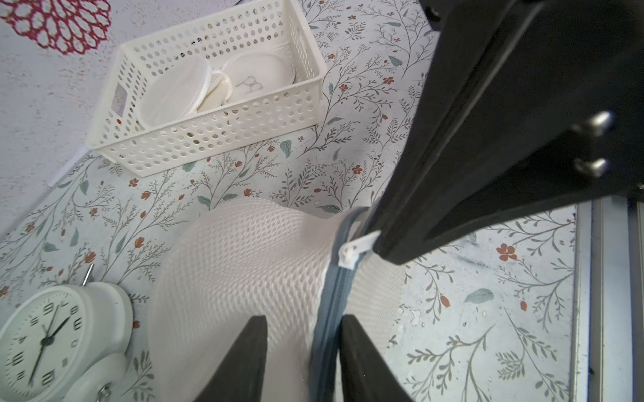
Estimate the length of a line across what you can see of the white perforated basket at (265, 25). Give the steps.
True size ~ 33.9 cm
Edges: (93, 122), (319, 51)
Apparent size = sqrt((319 - 93)**2 + (122 - 51)**2) = 237 px
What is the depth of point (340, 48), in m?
0.440
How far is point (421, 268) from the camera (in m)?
0.250
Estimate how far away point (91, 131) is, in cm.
31.4
